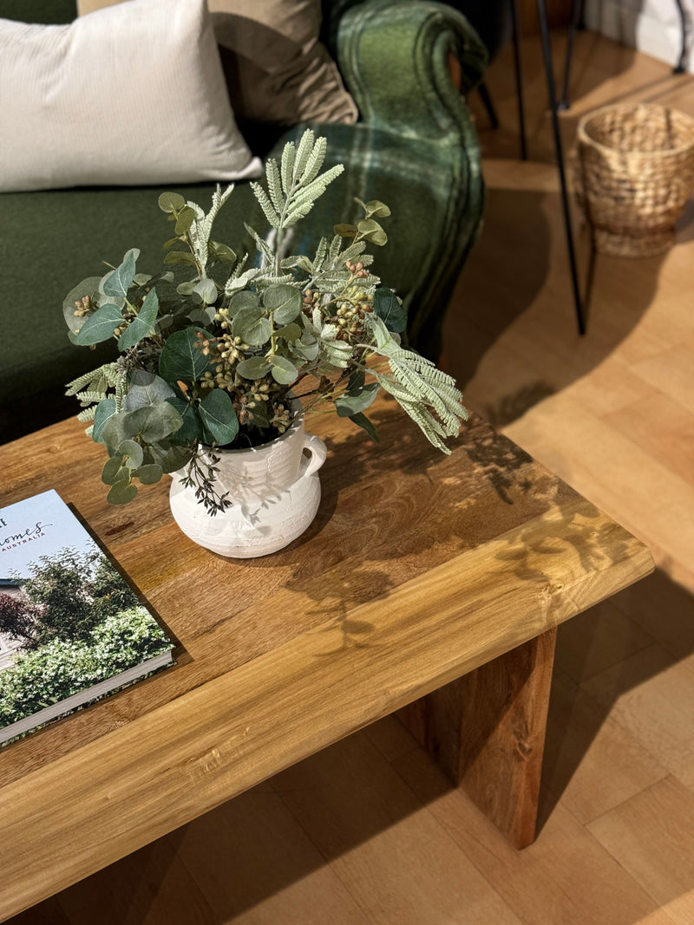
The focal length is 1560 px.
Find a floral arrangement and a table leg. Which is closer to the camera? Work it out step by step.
Floral arrangement: pixel (245, 339), depth ≈ 154.0 cm
Table leg: pixel (493, 732), depth ≈ 190.2 cm
Depths: 154.0 < 190.2
Answer: floral arrangement
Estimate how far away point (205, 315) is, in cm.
161.0
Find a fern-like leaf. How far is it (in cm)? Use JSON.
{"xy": [419, 387], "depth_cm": 153.5}
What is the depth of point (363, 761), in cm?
210.5
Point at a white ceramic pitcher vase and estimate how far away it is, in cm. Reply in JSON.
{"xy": [257, 497], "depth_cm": 168.2}
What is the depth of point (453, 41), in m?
2.536
